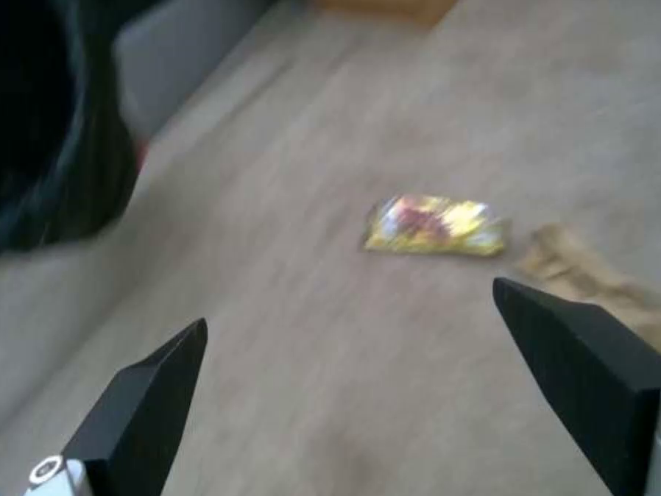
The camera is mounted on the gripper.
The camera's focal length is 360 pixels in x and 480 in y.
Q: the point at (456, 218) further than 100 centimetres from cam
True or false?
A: false
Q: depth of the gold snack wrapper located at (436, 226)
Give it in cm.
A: 52.4 centimetres
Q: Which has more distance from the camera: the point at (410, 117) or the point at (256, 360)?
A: the point at (410, 117)
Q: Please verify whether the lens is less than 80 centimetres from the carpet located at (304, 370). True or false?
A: true
